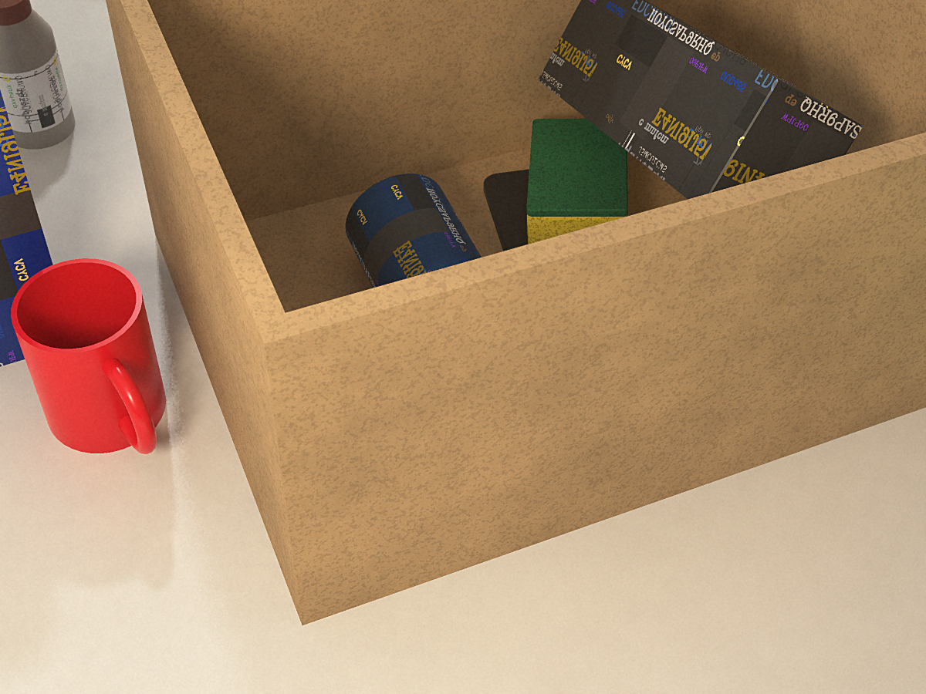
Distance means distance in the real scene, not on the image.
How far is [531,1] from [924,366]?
1.047 ft

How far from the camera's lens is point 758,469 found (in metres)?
0.74

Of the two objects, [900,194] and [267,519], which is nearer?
[900,194]

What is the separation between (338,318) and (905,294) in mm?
313

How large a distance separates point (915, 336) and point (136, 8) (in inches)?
17.04

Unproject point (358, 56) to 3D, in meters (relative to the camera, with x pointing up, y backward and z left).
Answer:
(0.174, -0.788, 0.063)

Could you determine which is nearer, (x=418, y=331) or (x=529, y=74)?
(x=418, y=331)

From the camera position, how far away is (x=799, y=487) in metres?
0.73

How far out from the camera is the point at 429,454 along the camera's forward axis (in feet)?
1.96

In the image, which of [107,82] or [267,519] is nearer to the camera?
[267,519]

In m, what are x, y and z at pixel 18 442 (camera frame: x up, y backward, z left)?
(-0.053, -0.735, 0.248)

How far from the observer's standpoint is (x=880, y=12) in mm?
716

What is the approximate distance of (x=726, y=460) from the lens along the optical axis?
71.8 centimetres

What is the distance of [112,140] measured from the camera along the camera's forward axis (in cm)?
90.0

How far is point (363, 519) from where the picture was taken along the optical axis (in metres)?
0.62

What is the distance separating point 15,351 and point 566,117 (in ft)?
1.28

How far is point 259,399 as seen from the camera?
56.3cm
